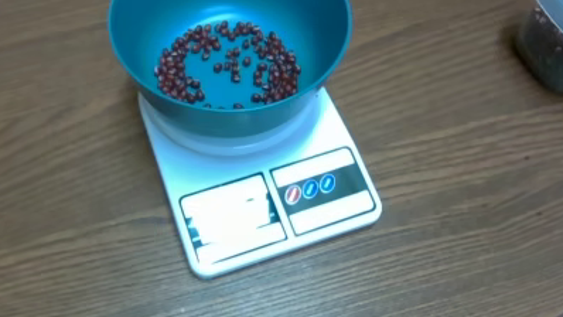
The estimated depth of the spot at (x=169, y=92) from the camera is 356 millimetres.
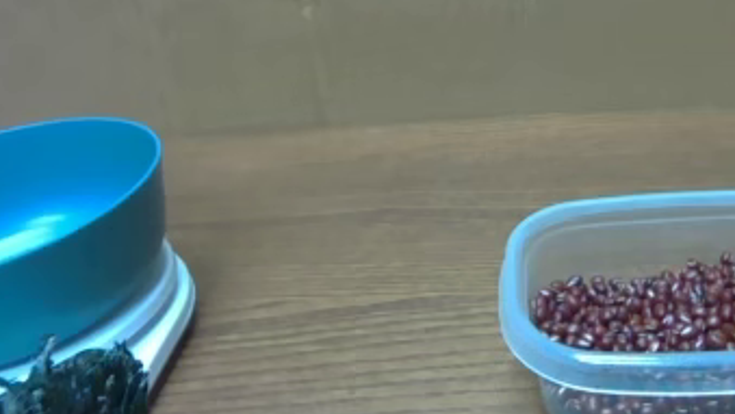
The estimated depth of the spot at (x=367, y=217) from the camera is 510 millimetres.
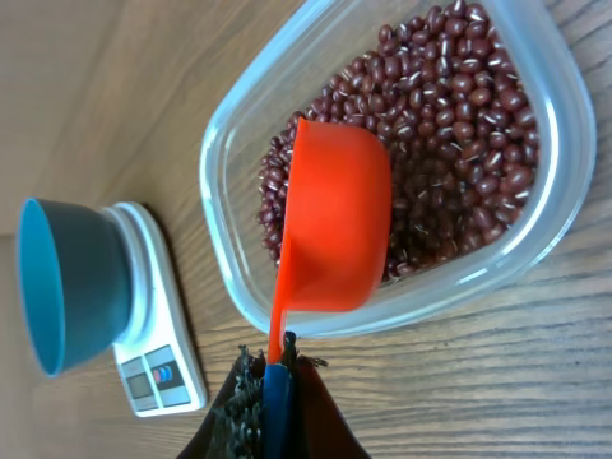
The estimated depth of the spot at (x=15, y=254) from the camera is 1039 millimetres.
